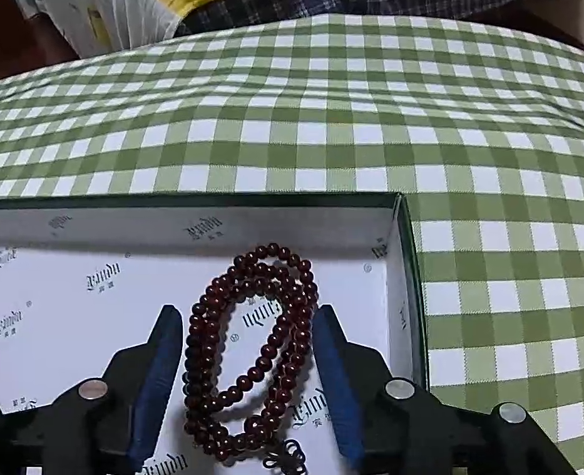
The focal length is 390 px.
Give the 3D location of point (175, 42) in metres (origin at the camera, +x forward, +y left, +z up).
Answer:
(0.305, 0.102, 0.175)

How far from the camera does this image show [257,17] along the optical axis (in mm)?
406

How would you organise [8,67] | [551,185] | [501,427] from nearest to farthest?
[501,427]
[551,185]
[8,67]

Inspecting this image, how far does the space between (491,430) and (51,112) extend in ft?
1.095

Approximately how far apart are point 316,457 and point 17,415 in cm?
9.5

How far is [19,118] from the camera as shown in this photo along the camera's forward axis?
25.7 cm

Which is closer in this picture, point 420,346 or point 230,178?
point 420,346

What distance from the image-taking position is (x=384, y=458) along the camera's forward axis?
0.067m

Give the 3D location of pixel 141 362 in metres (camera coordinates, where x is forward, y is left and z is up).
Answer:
(0.085, 0.036, -0.031)

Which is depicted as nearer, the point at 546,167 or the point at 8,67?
the point at 546,167

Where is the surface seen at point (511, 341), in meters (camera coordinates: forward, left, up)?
(0.136, -0.091, -0.043)

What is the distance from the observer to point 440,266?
0.157 meters

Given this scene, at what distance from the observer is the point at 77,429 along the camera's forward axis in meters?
0.060

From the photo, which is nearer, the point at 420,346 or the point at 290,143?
the point at 420,346

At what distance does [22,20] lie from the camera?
137.7 cm

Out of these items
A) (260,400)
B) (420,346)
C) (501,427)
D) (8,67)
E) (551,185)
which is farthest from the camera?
(8,67)

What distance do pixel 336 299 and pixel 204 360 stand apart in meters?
0.056

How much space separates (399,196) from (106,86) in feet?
0.855

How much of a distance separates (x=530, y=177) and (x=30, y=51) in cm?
217.1

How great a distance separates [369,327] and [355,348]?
0.156 feet

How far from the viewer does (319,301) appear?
15.0 cm

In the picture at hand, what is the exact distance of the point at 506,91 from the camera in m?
0.246

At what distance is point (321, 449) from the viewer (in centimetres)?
12.0
